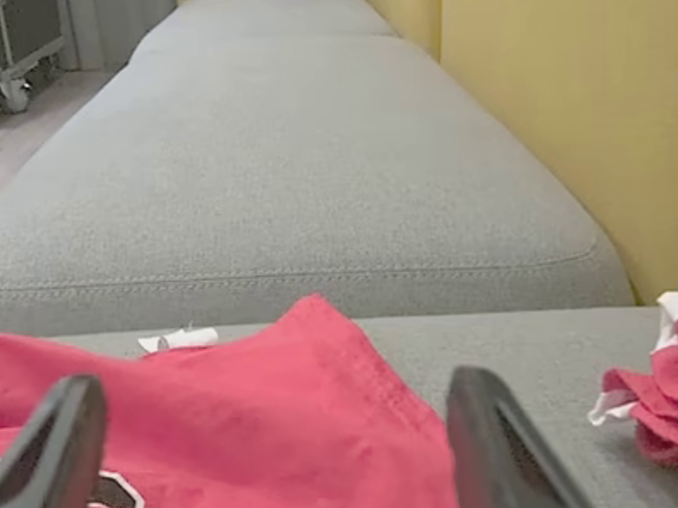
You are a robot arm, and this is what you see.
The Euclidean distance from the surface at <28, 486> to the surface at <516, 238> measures 59 cm.
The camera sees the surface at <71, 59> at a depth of 350 cm.
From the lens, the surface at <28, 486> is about 8 cm away.
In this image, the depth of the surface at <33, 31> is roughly 287 cm.
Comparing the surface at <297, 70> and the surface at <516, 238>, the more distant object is the surface at <297, 70>.
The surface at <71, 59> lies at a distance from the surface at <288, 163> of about 304 cm.
